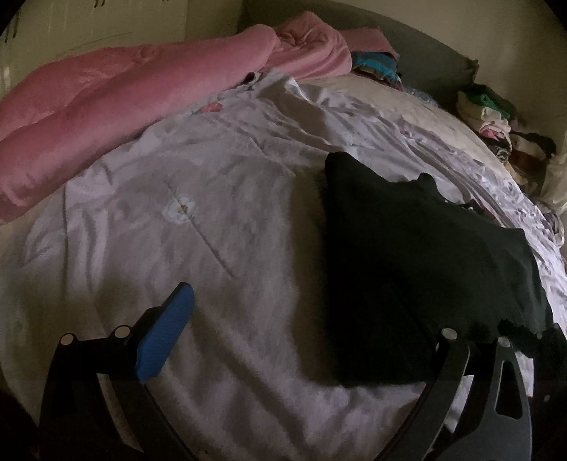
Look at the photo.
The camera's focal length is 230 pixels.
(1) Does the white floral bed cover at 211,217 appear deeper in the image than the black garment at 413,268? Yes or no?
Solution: yes
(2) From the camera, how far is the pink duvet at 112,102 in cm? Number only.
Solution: 20.8
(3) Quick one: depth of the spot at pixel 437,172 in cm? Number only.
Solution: 35.2
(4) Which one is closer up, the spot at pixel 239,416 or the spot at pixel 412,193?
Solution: spot at pixel 239,416
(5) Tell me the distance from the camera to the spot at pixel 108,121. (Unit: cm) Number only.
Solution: 21.0
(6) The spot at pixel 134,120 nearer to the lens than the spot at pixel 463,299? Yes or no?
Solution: no
